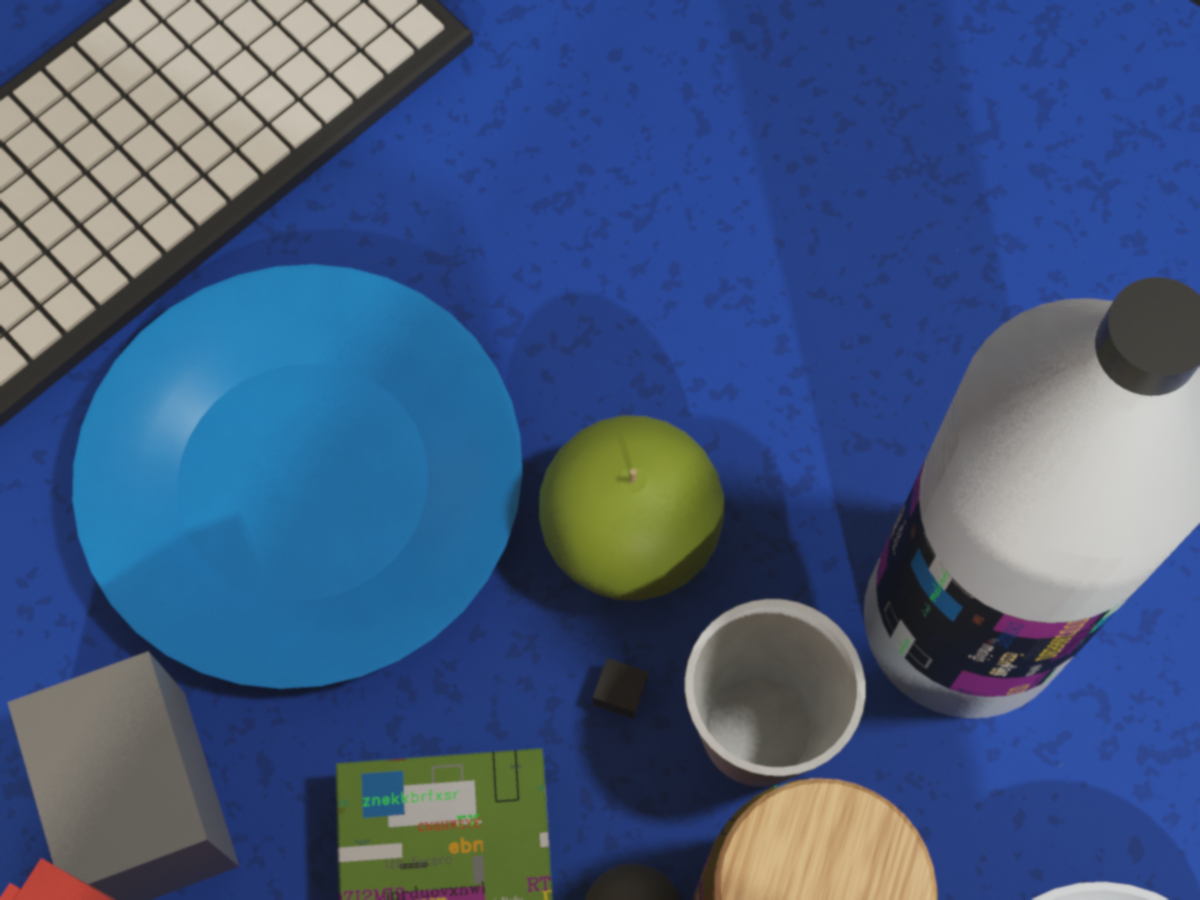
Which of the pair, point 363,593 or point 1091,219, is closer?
point 363,593

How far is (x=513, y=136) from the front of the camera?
923mm

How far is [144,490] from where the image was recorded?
33.58 inches

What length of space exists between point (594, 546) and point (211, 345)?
207 mm

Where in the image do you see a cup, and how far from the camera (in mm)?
(773, 691), 828 mm

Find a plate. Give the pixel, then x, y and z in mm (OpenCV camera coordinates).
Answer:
[297,476], at (-132, 12, 861)

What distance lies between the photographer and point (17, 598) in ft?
2.776

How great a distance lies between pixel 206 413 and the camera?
2.858 feet

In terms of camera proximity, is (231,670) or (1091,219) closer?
(231,670)

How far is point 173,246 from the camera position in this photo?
2.912 feet

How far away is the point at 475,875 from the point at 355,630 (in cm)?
11.8

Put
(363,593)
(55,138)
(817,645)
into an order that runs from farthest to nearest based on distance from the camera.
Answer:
(55,138) → (363,593) → (817,645)

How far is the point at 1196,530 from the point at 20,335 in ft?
1.715

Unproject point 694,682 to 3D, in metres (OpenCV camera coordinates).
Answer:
(0.036, 0.089, 0.757)

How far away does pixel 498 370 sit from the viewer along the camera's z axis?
883 millimetres

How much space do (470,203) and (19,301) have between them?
0.207 meters

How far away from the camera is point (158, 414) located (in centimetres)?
86.4

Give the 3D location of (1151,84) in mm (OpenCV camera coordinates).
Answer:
(261, -173, 933)

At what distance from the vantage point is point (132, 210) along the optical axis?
0.891 m
